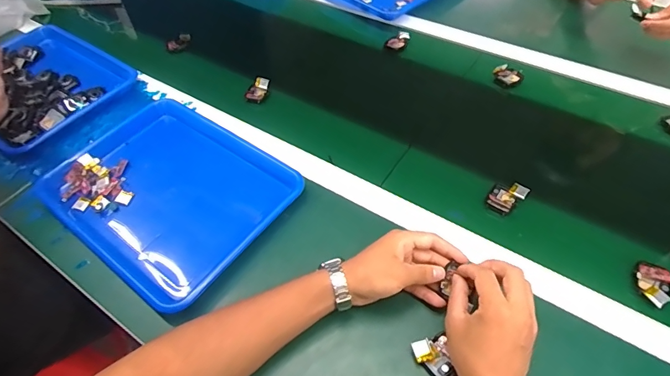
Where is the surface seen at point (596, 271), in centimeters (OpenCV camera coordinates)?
(31.7, 10.1, 49.8)

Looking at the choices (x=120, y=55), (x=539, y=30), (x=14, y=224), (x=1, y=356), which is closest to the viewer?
(x=14, y=224)

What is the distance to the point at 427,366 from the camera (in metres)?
0.428

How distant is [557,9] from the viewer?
837mm

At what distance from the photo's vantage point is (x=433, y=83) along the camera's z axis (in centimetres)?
79.5

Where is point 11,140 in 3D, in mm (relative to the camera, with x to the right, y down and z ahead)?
(-510, -75, 645)

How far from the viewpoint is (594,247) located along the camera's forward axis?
51.3 cm

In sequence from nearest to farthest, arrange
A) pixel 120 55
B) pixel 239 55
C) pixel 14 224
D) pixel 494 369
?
pixel 494 369, pixel 14 224, pixel 120 55, pixel 239 55

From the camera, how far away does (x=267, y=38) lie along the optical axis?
1518mm

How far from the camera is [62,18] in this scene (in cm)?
100.4

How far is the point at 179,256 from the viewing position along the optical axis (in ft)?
1.789

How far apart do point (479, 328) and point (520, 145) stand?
1.796 feet

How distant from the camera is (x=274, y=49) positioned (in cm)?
157.1

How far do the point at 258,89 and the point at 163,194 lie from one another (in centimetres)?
24.6

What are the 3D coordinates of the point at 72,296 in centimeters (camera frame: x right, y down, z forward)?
(-47.2, 19.6, 73.8)

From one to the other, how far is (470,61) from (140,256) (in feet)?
2.120

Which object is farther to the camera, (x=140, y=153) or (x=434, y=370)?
(x=140, y=153)

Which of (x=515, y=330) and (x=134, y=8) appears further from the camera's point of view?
(x=134, y=8)

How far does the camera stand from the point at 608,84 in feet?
2.190

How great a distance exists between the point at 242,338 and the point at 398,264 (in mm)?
174

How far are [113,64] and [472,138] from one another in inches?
28.22

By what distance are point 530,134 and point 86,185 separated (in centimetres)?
77.9

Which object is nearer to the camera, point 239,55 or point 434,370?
point 434,370
